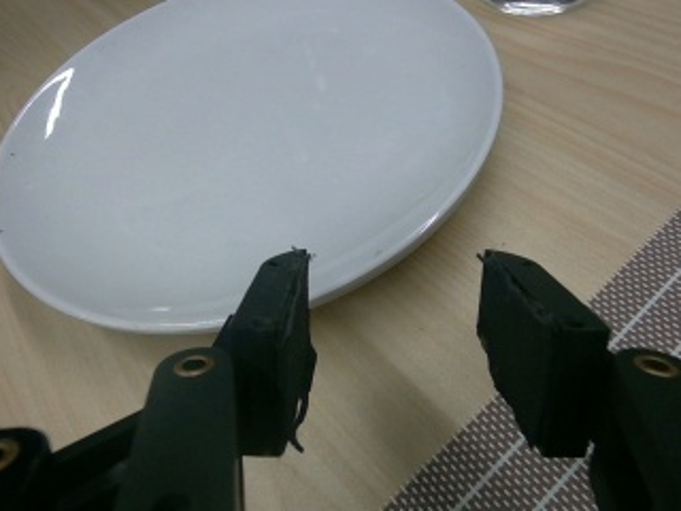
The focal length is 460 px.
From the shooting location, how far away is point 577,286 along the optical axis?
141mm

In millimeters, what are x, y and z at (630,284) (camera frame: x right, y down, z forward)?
(89, 9, 138)

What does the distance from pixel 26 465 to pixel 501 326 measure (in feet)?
0.241

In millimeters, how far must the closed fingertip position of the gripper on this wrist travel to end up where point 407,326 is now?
36

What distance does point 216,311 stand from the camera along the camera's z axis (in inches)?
5.43

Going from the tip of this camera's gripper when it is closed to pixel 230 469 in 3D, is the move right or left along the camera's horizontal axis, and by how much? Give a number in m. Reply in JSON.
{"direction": "left", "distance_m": 0.024}

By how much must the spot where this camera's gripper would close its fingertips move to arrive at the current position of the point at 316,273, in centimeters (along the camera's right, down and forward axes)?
(-2.0, -0.3, 3.3)

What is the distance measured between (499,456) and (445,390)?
0.85 inches

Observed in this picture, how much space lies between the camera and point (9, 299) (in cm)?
18.0

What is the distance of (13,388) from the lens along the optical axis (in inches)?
6.20

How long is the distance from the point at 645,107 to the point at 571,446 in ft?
0.524

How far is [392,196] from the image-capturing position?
164 mm

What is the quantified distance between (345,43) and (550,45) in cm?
9.4

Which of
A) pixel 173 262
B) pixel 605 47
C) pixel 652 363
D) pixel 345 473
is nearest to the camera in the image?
pixel 652 363

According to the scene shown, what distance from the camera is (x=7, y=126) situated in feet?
0.812

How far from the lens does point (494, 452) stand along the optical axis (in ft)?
0.394

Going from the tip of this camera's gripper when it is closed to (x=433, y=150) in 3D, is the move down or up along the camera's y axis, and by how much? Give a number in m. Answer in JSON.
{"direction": "up", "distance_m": 0.047}

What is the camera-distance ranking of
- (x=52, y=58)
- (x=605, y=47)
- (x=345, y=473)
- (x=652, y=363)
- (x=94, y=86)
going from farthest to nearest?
(x=52, y=58)
(x=94, y=86)
(x=605, y=47)
(x=345, y=473)
(x=652, y=363)

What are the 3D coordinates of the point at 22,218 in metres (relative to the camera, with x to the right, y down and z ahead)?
(-0.117, -0.014, 0.173)

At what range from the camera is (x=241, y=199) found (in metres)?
0.181

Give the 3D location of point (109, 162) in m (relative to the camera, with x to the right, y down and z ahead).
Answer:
(-0.099, -0.040, 0.201)

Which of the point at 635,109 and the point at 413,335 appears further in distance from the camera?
the point at 635,109

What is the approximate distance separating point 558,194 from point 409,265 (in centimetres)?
6.0

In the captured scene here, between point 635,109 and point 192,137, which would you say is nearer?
point 635,109

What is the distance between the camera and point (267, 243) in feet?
0.545

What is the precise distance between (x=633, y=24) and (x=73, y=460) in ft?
0.847
